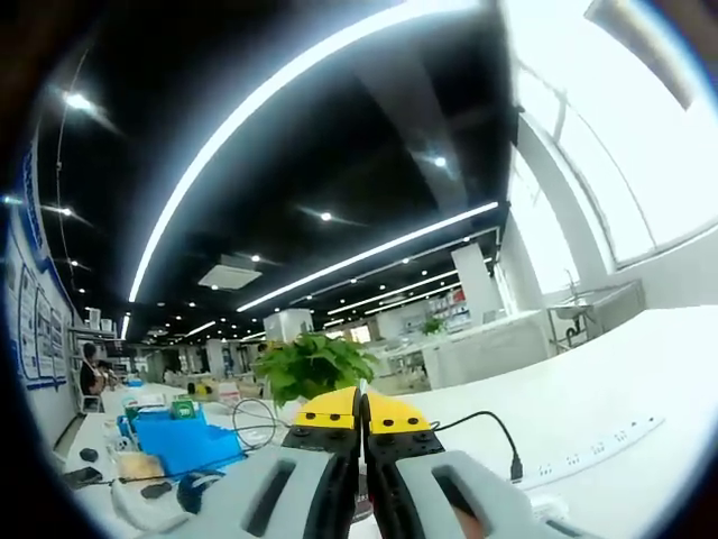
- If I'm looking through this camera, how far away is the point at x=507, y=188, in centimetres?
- 330.8 centimetres.
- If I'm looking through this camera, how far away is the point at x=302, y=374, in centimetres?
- 58.2 centimetres.
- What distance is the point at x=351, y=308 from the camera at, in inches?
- 182.7 inches.
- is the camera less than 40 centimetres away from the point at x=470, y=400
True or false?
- False.
